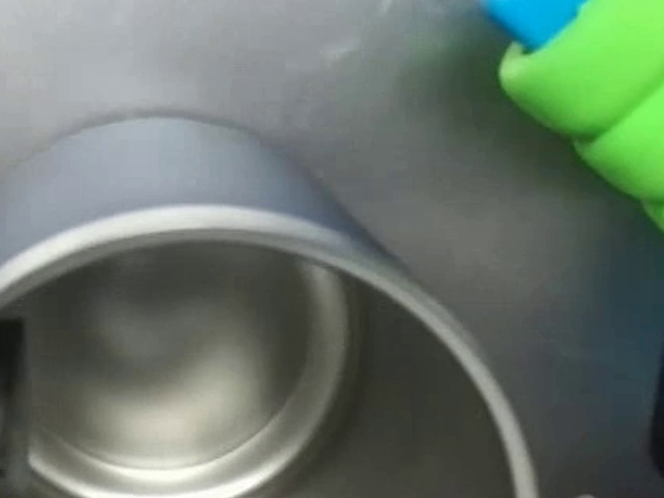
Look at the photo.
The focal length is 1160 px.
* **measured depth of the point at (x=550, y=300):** 256 mm.
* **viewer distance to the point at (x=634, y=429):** 267 mm.
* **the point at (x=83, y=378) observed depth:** 232 mm.
